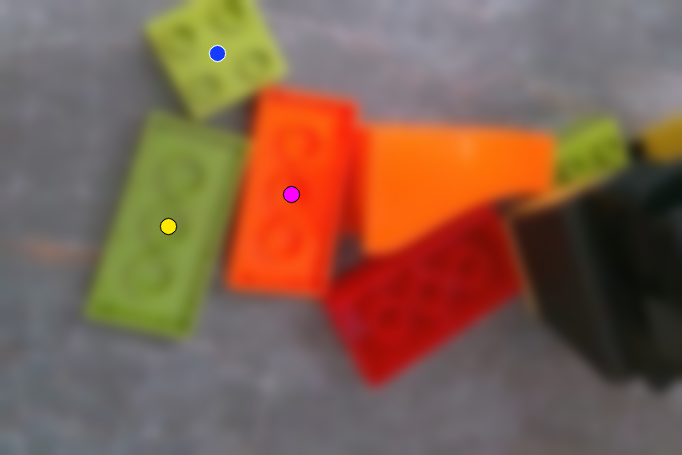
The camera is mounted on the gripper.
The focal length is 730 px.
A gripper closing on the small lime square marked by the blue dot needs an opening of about 31 millimetres.
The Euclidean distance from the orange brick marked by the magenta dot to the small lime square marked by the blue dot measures 51 millimetres.
